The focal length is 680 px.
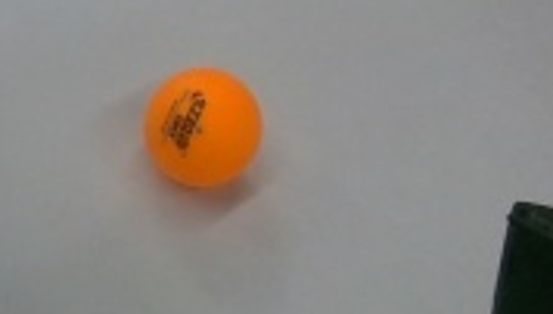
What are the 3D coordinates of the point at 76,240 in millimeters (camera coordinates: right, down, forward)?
(-65, 27, 213)

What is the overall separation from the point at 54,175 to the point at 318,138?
0.103 metres

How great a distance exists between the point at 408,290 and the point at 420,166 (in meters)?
0.056

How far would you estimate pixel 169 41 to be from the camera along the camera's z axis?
28.0 cm

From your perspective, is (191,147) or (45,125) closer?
(191,147)

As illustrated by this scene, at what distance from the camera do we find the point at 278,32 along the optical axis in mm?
301

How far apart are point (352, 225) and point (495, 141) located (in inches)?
3.21

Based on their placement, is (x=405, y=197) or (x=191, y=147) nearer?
(x=191, y=147)

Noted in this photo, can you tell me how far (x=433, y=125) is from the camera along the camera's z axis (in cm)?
29.2

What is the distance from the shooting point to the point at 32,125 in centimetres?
23.5

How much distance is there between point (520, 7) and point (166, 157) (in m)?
0.218

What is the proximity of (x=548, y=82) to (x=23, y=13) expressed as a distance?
230 mm

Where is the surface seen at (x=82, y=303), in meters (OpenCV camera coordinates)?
(-0.060, 0.045, 0.201)

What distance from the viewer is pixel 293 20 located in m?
0.310

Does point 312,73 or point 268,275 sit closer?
point 268,275

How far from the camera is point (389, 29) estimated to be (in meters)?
0.323

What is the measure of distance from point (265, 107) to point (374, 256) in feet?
0.236

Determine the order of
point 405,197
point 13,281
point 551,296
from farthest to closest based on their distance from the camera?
1. point 405,197
2. point 13,281
3. point 551,296

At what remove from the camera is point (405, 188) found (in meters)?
0.268

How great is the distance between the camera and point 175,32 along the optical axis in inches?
11.20

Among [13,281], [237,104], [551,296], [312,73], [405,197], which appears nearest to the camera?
[551,296]

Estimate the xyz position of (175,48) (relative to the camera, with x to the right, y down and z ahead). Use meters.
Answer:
(-0.042, -0.045, 0.279)

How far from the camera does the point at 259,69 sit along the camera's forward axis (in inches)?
11.23
